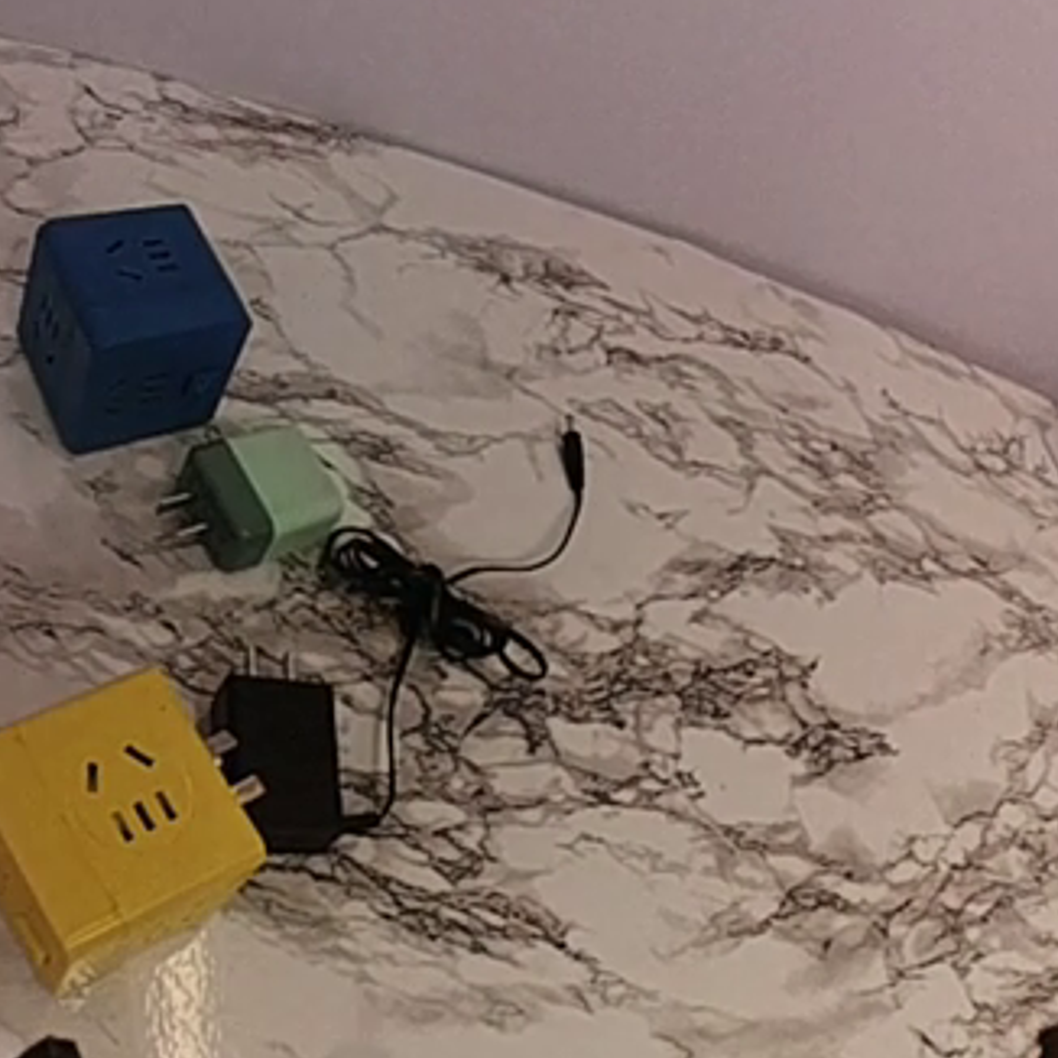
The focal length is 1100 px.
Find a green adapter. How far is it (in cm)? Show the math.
Location: (254, 494)
Endpoints: (179, 518), (328, 470)
Span in the image = √((328 − 179)² + (518 − 470)²) = 157 px
Real span ≈ 5.5 cm
Distance from the camera = focal length × real span ÷ span in the image = 1100 × 5.5 ÷ 157 = 38.5 cm
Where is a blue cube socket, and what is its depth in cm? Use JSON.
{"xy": [131, 309], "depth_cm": 33.0}
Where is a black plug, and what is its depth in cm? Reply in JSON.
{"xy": [277, 715], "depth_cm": 31.8}
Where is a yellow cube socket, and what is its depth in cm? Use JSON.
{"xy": [111, 835], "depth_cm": 24.1}
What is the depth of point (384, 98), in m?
0.53
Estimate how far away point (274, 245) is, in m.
0.46
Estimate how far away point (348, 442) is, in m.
0.42
